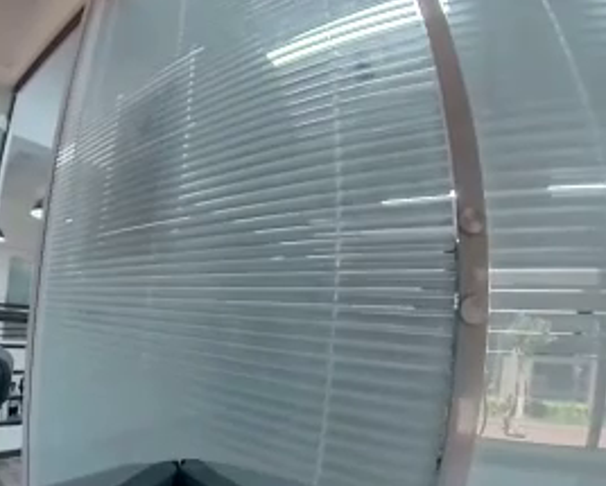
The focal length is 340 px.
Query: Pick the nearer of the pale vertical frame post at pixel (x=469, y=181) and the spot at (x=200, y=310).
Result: the pale vertical frame post at pixel (x=469, y=181)
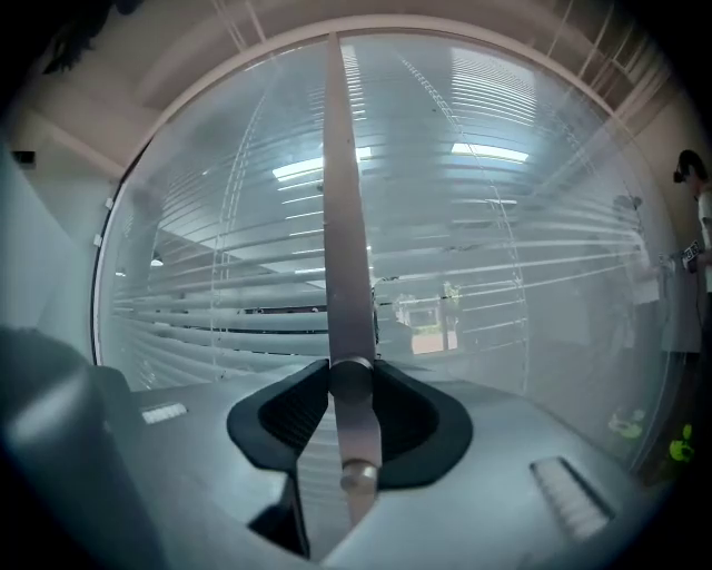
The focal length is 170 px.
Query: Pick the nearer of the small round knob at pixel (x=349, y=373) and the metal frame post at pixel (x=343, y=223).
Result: the small round knob
